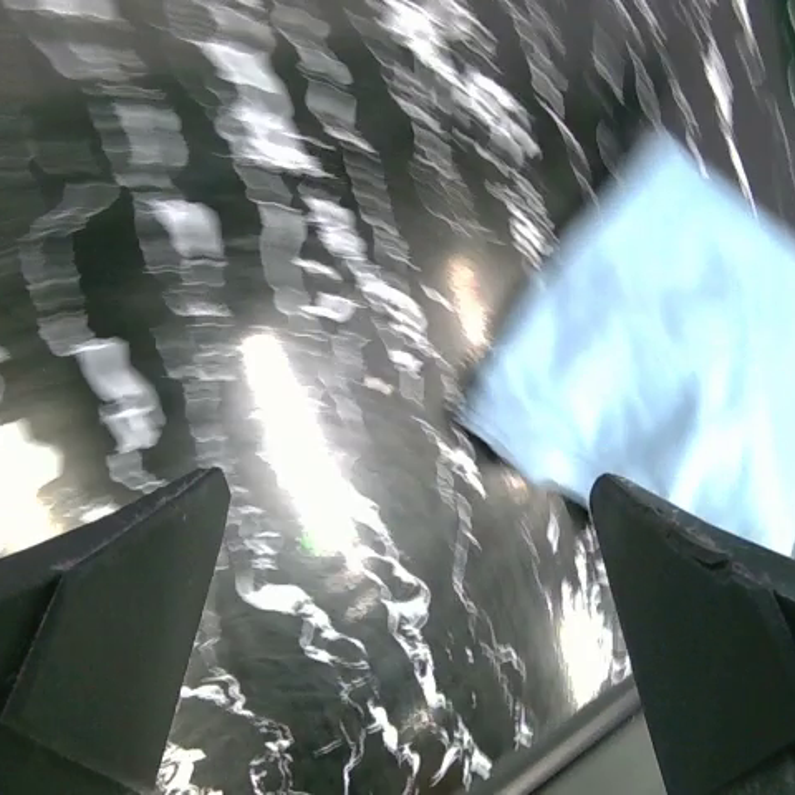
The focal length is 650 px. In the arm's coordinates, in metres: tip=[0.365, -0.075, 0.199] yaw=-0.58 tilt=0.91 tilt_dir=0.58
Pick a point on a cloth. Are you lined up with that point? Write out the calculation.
Cloth: at (684, 355)
Where the gripper would land if lowered vertically: (235, 422)
Offset right in the picture ≈ 0.254 m
Offset up in the picture ≈ 0.039 m
Picture right, in the arm's axes = (cos(yaw), sin(yaw)) = (cos(-0.58), sin(-0.58)) = (0.836, -0.548)
Picture up, in the arm's axes = (-sin(yaw), cos(yaw)) = (0.548, 0.836)
Move = offset right * picture right + offset up * picture up = 0.254 * (0.836, -0.548) + 0.039 * (0.548, 0.836) = (0.234, -0.107) m
Target = tip + move = (0.365, -0.075) + (0.234, -0.107) = (0.599, -0.182) m
Distance to move = sqrt(0.234^2 + (-0.107)^2) = 0.257 m
Lined up (within 0.02 m)? 0.257 >= 0.02, so no
